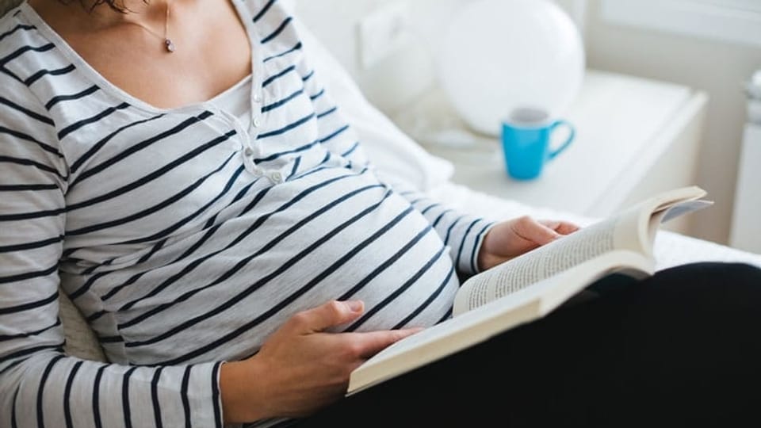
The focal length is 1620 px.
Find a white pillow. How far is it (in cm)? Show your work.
Pixel: (373, 124)
Endpoints: (294, 19), (432, 187)
Size in pixels = √((432 − 294)² + (187 − 19)²) = 217 px
Real size ≈ 23.5 cm
Depth = focal length × real size / size in pixels = 1620 × 23.5 / 217 = 175.4 cm
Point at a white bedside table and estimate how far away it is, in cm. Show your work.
Pixel: (598, 155)
Endpoints: (408, 134), (698, 141)
Size in pixels = √((698 − 408)² + (141 − 134)²) = 290 px
Real size ≈ 36.7 cm
Depth = focal length × real size / size in pixels = 1620 × 36.7 / 290 = 205.0 cm
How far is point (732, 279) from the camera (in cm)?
128.8
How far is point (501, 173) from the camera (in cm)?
198.3
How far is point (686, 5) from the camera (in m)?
2.199
